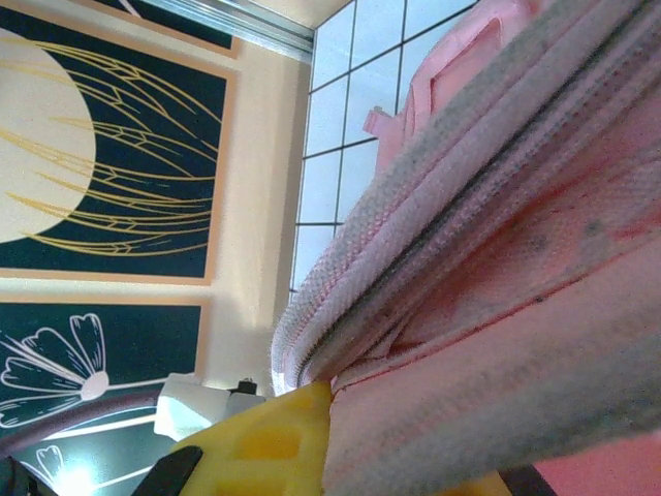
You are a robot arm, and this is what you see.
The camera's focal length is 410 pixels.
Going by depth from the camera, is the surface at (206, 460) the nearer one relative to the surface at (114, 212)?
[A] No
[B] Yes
B
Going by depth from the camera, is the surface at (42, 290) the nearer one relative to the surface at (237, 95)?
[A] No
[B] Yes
B
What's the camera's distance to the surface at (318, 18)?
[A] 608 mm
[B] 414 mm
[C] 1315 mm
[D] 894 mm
A
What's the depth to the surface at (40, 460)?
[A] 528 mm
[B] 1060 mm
A
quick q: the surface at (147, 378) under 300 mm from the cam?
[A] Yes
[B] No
B
